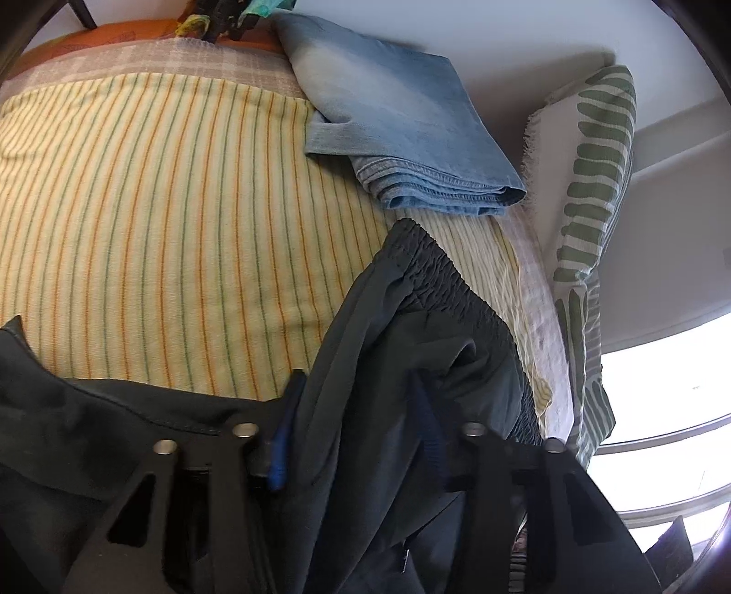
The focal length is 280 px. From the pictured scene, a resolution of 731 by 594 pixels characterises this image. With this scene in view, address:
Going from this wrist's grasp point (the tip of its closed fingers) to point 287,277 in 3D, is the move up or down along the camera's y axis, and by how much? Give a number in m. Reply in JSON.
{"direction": "up", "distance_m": 0.047}

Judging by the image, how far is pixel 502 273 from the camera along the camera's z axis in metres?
0.286

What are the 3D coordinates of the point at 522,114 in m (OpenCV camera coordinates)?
(0.394, -0.455, 0.487)

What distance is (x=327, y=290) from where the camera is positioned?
153mm

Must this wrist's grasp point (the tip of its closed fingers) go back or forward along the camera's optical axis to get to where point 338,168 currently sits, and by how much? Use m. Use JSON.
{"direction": "forward", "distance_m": 0.053}

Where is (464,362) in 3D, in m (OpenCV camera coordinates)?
(0.058, 0.035, 0.149)

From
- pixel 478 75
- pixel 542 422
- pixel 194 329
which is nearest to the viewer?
pixel 194 329

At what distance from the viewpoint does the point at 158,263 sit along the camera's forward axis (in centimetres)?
10.5

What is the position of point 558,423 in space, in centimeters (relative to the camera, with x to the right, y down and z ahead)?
(31.5, 19.5, 33.2)

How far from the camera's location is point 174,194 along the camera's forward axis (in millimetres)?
114

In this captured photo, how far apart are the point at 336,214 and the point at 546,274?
0.431 metres

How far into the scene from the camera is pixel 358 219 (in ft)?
0.592

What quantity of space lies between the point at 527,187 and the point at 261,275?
0.533 m

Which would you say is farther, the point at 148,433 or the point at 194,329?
the point at 194,329

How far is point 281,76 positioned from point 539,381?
1.446ft

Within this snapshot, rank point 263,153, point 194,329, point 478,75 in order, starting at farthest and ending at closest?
point 478,75
point 263,153
point 194,329

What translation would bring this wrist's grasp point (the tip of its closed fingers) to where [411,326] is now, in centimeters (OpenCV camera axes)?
(2.6, -2.1, 1.2)

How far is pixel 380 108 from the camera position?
0.587ft

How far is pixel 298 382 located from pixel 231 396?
0.035 metres

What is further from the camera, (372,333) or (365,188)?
(365,188)

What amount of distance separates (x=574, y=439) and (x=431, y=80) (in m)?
0.691

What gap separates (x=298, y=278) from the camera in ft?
0.476

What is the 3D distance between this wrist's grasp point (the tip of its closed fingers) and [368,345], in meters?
0.017

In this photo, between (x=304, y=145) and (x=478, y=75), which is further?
(x=478, y=75)

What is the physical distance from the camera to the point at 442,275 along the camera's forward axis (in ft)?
0.534

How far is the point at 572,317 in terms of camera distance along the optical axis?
0.440 meters

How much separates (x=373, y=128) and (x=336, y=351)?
0.149 m
